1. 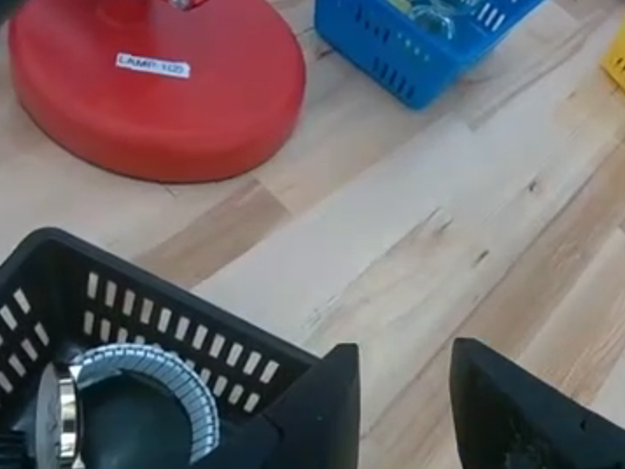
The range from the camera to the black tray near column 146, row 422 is 21.7 centimeters.
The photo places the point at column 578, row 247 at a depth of 33.8 centimeters.
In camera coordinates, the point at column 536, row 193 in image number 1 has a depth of 35.5 centimeters.
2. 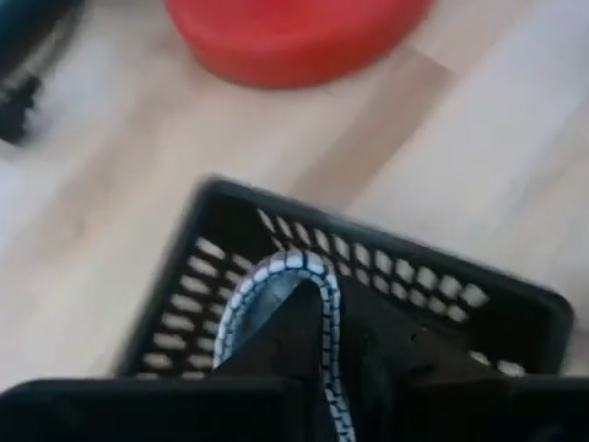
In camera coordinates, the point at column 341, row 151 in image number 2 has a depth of 18.1 centimeters.
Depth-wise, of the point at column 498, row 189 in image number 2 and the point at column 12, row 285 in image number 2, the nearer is the point at column 498, row 189 in image number 2.
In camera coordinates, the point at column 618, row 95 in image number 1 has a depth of 44.5 centimeters.
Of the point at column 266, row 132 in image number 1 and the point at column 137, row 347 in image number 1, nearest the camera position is the point at column 137, row 347 in image number 1.
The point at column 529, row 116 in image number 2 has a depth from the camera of 16.5 centimeters.
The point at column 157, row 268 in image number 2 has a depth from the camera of 18.8 centimeters.
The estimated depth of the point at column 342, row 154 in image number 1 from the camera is 32.5 centimeters.
